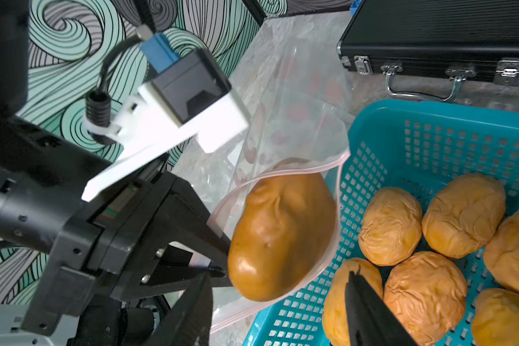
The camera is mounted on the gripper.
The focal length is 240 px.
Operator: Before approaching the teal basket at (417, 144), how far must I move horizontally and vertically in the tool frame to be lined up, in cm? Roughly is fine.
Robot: right: 17, down: 3
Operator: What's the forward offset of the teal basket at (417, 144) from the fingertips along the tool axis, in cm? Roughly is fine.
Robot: 21
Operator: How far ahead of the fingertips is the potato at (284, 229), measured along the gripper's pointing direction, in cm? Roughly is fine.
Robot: 4
